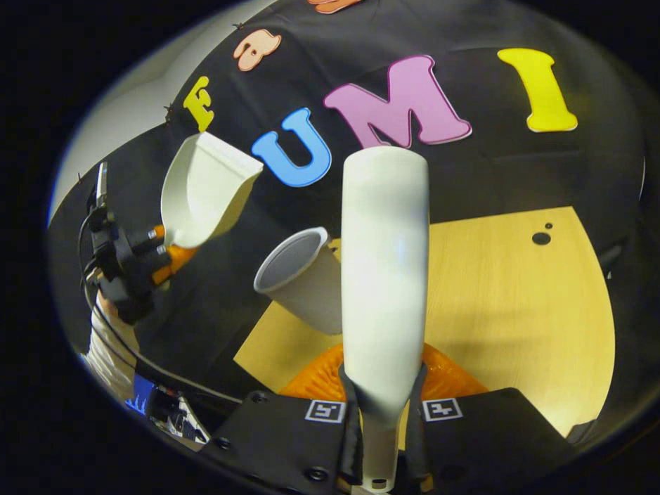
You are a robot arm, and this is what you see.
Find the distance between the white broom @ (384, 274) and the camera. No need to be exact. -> roughly 84 mm
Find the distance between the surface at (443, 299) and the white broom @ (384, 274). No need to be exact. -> roughly 465 mm
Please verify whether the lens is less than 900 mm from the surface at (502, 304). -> yep
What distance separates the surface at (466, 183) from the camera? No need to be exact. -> roughly 517 mm
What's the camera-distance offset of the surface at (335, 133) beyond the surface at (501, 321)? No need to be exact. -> roughly 263 mm
